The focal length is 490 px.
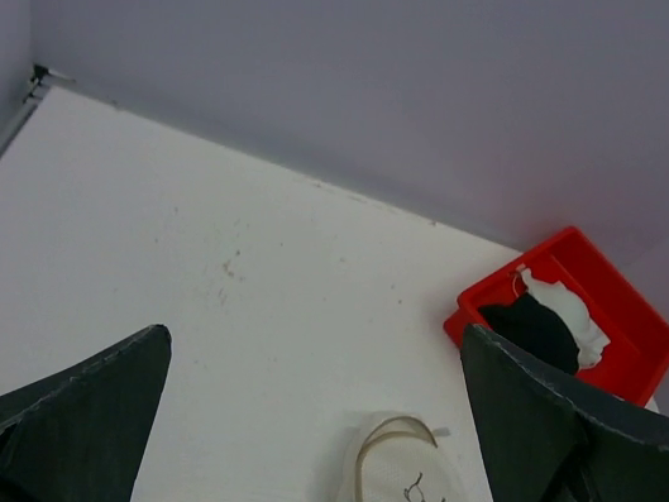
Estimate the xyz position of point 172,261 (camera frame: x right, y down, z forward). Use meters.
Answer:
(-0.204, 0.013, 0.629)

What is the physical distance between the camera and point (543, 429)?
9.0cm

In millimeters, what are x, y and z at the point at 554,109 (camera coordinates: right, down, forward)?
(354, -228, 777)

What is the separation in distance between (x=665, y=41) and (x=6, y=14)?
88.7 cm

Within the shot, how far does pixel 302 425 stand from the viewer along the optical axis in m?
0.570

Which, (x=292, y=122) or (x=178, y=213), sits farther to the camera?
(x=292, y=122)

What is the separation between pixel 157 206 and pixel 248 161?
186mm

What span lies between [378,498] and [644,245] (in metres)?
0.850

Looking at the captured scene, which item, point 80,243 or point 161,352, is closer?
point 161,352

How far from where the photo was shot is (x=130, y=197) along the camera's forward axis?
2.167 feet

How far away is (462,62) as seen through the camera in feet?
2.363

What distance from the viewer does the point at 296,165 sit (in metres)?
0.873

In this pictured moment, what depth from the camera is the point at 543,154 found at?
2.768ft

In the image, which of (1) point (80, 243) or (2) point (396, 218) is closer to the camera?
(1) point (80, 243)

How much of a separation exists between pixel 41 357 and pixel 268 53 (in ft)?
1.618

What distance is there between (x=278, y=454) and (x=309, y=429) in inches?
1.86

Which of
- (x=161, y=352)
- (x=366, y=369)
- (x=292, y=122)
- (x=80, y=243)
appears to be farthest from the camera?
(x=292, y=122)

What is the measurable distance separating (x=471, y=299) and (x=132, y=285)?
0.459 m

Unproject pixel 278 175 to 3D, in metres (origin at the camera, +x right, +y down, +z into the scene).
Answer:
(-0.091, -0.125, 0.813)

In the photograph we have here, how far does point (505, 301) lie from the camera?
852mm

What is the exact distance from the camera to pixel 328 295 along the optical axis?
702 millimetres

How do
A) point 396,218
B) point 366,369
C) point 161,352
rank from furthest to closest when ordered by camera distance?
1. point 396,218
2. point 366,369
3. point 161,352

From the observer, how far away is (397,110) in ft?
2.574
